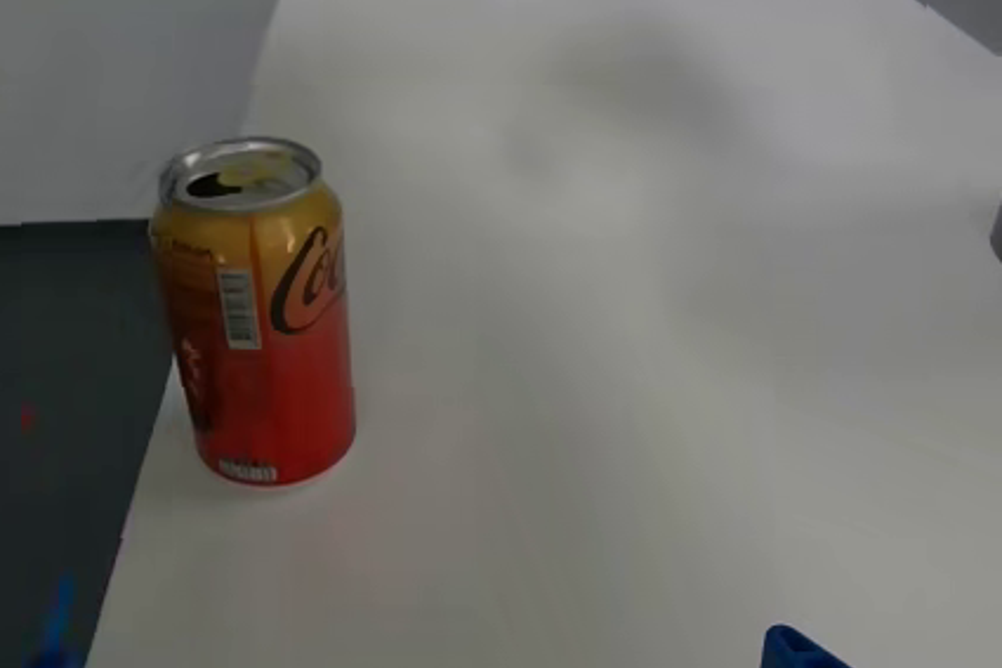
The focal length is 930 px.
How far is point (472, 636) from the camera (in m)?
0.307
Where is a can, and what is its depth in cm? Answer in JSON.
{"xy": [253, 263], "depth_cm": 29.3}
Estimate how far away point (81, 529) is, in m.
1.382
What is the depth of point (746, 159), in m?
0.614
